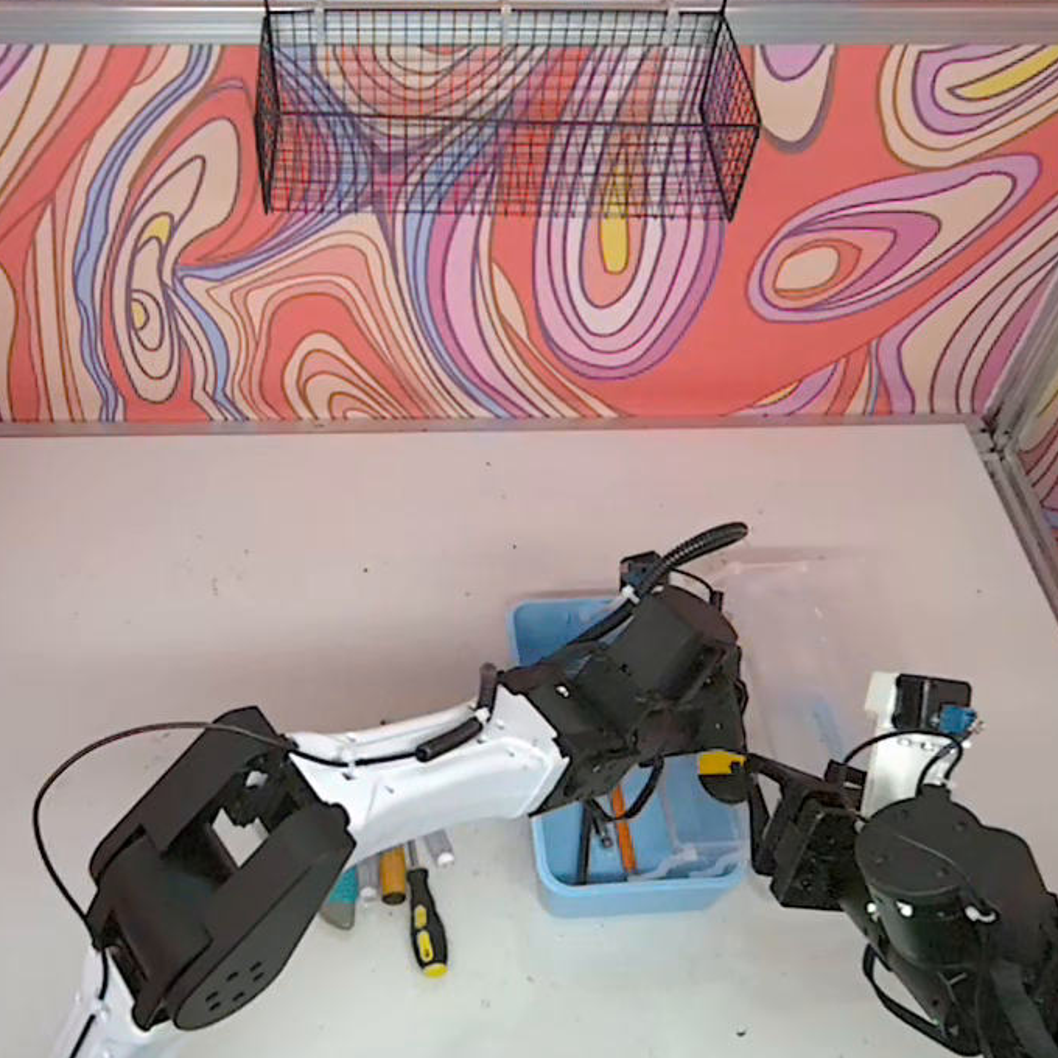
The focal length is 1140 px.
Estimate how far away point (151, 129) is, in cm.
102.1
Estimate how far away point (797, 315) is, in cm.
117.7
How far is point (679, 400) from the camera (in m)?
1.27
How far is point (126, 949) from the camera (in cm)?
55.5
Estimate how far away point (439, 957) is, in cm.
85.8
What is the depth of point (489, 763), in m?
0.61
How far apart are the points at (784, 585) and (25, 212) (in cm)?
77.5
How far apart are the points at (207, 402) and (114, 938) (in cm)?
78.0
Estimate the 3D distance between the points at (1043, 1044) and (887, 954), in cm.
8.8
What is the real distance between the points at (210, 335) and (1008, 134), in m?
0.79
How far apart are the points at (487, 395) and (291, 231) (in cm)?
29.1
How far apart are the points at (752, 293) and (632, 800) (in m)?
0.60
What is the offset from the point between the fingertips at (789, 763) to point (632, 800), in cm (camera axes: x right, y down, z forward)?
-8.6, 4.1, 7.3
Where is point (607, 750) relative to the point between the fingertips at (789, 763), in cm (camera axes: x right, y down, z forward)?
-12.3, -1.5, -3.9
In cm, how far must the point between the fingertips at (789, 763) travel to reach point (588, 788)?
14.0
